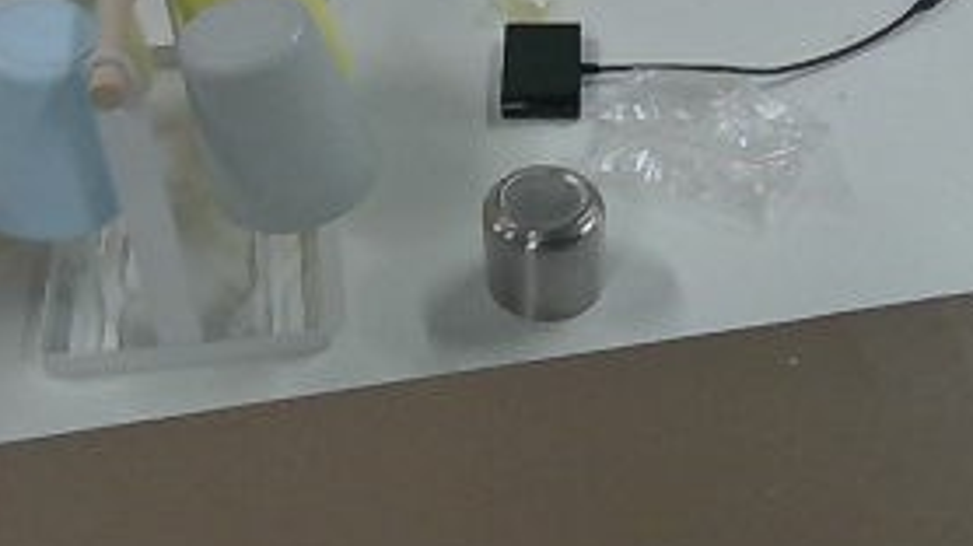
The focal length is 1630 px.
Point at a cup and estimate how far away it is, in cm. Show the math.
Position in the image: (33, 159)
Edges: (13, 1), (42, 240)
Span in pixels = sqrt((42 - 13)**2 + (240 - 1)**2) = 241 px
Real span ~ 9.7 cm
Depth = focal length * real span / span in pixels = 1630 * 9.7 / 241 = 65.6 cm
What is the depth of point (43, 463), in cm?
57.9
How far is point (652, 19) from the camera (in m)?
0.913
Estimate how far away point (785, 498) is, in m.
0.562
